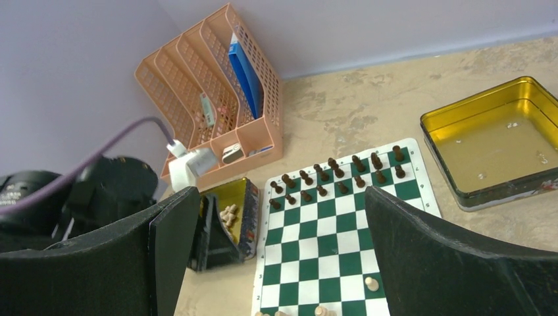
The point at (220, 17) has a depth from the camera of 729 millimeters.
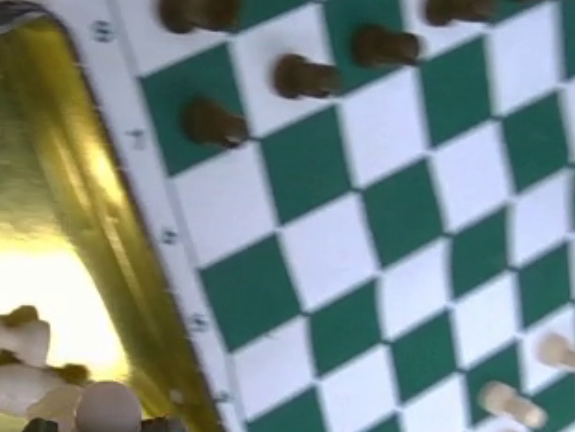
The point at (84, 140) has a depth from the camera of 228 millimeters.
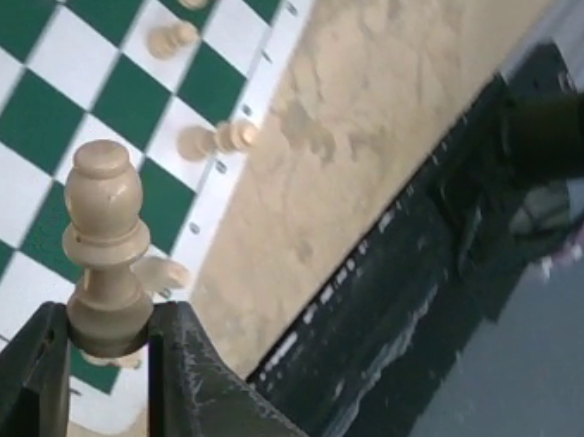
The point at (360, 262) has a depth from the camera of 466 millimeters.
